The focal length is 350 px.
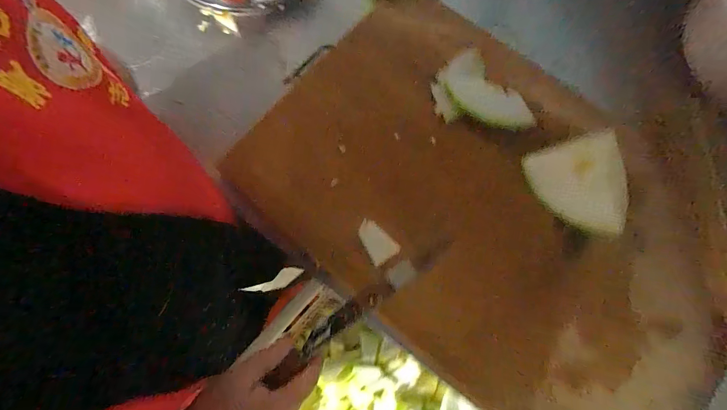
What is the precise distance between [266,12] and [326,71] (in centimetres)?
17.3

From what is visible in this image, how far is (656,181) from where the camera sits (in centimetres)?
46.5

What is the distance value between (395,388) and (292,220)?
39.5 cm

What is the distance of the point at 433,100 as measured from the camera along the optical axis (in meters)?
0.51

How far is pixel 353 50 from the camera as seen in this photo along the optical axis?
53.8 cm

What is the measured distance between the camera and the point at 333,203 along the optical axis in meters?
0.48

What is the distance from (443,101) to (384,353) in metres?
0.48

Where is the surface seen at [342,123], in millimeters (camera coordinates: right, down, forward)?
(-32, -123, 518)

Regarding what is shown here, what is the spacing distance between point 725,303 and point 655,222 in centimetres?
11.5

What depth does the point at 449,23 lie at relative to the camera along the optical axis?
534 mm

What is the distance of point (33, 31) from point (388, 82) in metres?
0.42

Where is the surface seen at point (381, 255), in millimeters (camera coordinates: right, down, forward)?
(23, 65, 451)

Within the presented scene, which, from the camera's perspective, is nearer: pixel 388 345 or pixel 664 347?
pixel 664 347

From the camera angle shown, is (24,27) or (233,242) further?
(233,242)

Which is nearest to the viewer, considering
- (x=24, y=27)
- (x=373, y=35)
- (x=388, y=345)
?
(x=24, y=27)

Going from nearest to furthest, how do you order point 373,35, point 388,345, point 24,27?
1. point 24,27
2. point 373,35
3. point 388,345

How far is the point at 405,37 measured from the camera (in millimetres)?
526

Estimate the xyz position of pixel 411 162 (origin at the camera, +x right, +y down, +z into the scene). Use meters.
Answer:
(0.068, -0.061, 0.496)

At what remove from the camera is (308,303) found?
1.471 feet

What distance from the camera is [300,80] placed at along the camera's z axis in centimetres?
53.7

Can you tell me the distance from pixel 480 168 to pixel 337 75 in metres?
0.26

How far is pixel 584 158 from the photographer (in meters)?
0.42
